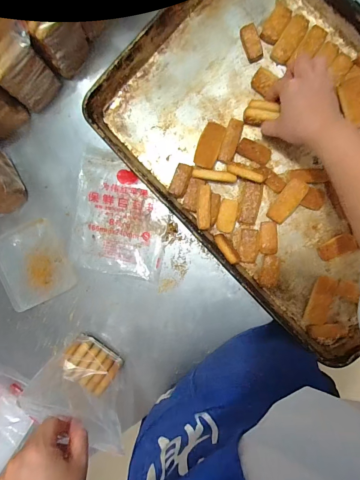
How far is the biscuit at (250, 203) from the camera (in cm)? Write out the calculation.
Edges: (254, 182), (245, 225)
Actual size: about 7.2 cm
Size in the image = sqrt((254 - 245)^2 + (225 - 182)^2) = 44 px
Focal length: about 300 px
Distance from the camera = focal length * actual size / size in the image = 300 * 7.2 / 44 = 49.1 cm
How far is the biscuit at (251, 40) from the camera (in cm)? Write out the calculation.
Edges: (245, 25), (258, 61)
Actual size: about 6.2 cm
Size in the image = sqrt((258 - 245)^2 + (61 - 25)^2) = 38 px
Distance from the camera = focal length * actual size / size in the image = 300 * 6.2 / 38 = 48.9 cm
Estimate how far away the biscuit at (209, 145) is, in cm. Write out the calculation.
Edges: (216, 122), (202, 168)
Actual size: about 7.9 cm
Size in the image = sqrt((216 - 202)^2 + (168 - 122)^2) = 48 px
Distance from the camera = focal length * actual size / size in the image = 300 * 7.9 / 48 = 49.4 cm
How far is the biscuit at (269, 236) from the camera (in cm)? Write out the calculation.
Edges: (267, 221), (269, 254)
Actual size: about 5.7 cm
Size in the image = sqrt((269 - 267)^2 + (254 - 221)^2) = 33 px
Distance from the camera = focal length * actual size / size in the image = 300 * 5.7 / 33 = 51.8 cm
